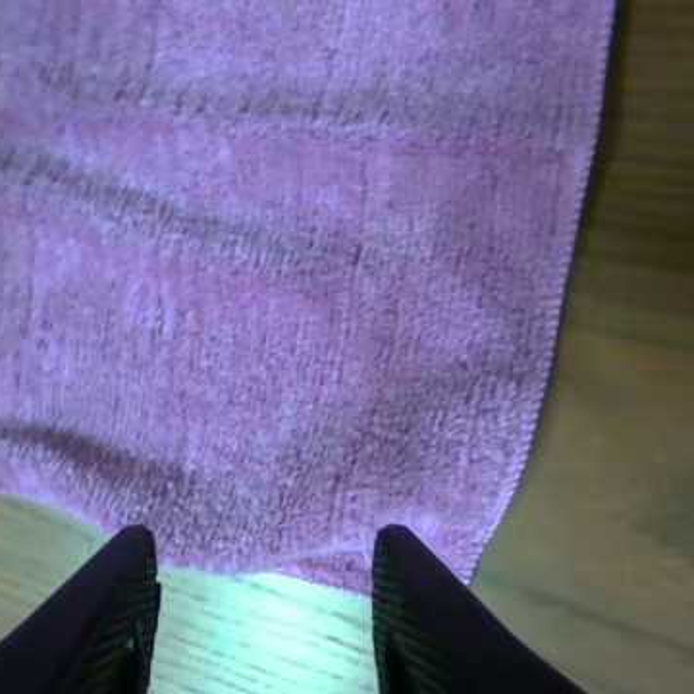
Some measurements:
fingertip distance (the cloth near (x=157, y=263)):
5 in.
